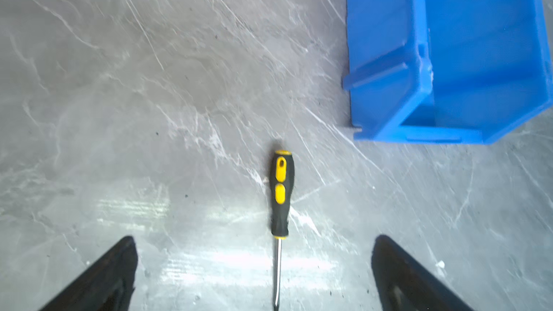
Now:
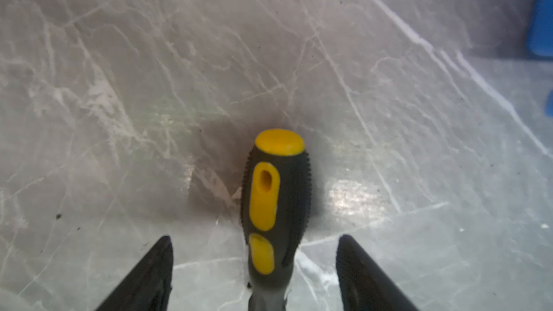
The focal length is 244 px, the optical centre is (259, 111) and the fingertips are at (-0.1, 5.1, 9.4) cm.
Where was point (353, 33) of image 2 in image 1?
[301, 118]
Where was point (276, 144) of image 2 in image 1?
[282, 152]
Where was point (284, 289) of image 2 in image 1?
[287, 214]
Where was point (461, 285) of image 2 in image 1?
[352, 217]
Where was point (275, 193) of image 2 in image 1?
[285, 167]
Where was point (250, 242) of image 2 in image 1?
[275, 189]
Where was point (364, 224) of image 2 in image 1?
[314, 190]
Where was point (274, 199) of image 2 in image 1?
[284, 169]
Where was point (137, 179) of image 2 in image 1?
[224, 175]
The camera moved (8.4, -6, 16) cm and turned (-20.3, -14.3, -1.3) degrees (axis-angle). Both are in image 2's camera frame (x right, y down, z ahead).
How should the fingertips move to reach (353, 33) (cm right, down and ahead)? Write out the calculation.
In image 1: (301, 118)
Lens distortion: small
With the camera's turn undone = (301, 118) rotated by (20.3, 14.3, 1.3) degrees = (374, 27)
Shift in x = 374 − 353 = 21 px
Pixels from centre = 374 − 259 = 115 px
Depth = (focal length × move right − pixels from centre × move ahead) ÷ shift = (244 × 8.4 − 115 × 16) ÷ 21 = (2049.6 − 1840) ÷ 21 = 209.6 ÷ 21 = 10.0 cm
Right of the camera ≈ 3.8 cm
Down from the camera ≈ -3.0 cm
From the fingertips = (right, down, depth) − fingertips = (3.8, -3.0, 10.0) − (-0.1, 5.1, 9.4) = (3.9, -8.1, 0.6) cm
Between the fingers? no
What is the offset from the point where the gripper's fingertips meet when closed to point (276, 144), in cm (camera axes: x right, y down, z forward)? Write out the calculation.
In image 1: (282, 152)
Lens distortion: small
With the camera's turn undone = (282, 152) rotated by (20.3, 14.3, 1.3) degrees = (347, 65)
Shift in y = 65 − 144 = -79 px
Pixels from centre = 65 − 111 = -46 px
Depth = (focal length × move down − pixels from centre × move ahead) ÷ shift = (244 × (-6) − (-46) × 16) ÷ (-79) = (-1464 − (-736)) ÷ (-79) = -728 ÷ (-79) = 9.2 cm
Right of the camera = (x − centre x) × depth ÷ focal length = (276 − 259) × 9.2 ÷ 244 = 0.6 cm
Down from the camera = (y − centre y) × depth ÷ focal length = (144 − 111) × 9.2 ÷ 244 = 1.2 cm
From the fingertips = (right, down, depth) − fingertips = (0.6, 1.2, 9.2) − (-0.1, 5.1, 9.4) = (0.7, -3.9, -0.2) cm
Between the fingers? no
